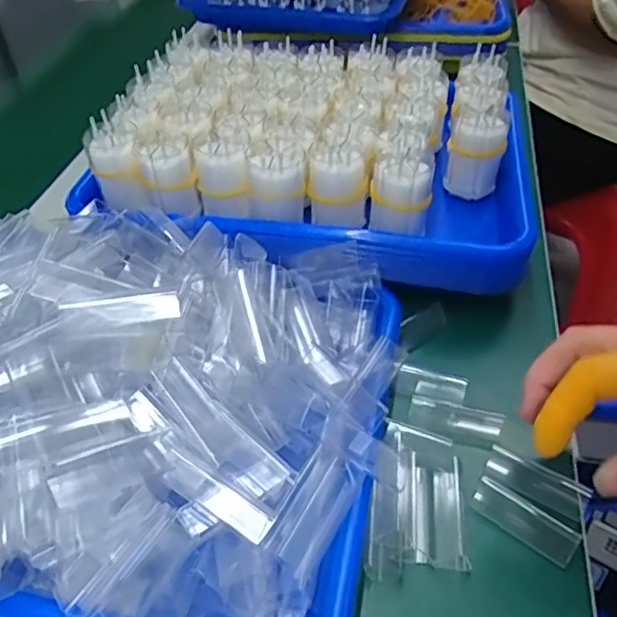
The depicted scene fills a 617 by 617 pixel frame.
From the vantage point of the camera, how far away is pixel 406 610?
0.282 metres

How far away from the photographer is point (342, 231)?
40.0 centimetres

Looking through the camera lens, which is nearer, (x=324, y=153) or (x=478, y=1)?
(x=324, y=153)

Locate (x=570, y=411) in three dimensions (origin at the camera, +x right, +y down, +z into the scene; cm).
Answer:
(11.7, 4.6, 26.6)

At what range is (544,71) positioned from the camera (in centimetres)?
98.0

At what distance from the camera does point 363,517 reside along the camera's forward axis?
292 millimetres

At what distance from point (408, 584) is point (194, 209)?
0.288 m

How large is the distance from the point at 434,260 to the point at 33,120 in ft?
6.795

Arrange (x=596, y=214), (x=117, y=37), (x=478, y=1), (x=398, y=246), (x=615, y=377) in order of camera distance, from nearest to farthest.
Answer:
(x=615, y=377) < (x=398, y=246) < (x=478, y=1) < (x=596, y=214) < (x=117, y=37)

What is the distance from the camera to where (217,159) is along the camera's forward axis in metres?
0.409

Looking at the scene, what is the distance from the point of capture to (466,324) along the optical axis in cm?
40.6

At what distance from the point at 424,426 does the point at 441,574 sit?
0.269ft

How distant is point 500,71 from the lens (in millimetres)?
499

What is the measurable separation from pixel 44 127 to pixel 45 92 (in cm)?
11.8

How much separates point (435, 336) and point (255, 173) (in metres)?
0.161

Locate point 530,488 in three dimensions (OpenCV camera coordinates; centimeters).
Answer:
(11.9, 9.6, 31.8)

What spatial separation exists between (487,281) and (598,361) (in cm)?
14.3

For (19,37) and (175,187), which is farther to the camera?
(19,37)

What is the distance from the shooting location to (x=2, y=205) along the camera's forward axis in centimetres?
203.6

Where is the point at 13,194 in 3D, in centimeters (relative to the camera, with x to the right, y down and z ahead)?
(-101.6, -39.4, 205.2)

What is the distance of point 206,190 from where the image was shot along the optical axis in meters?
0.429

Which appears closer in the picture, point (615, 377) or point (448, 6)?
point (615, 377)

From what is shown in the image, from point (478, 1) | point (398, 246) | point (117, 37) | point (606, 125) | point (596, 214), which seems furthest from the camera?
point (117, 37)
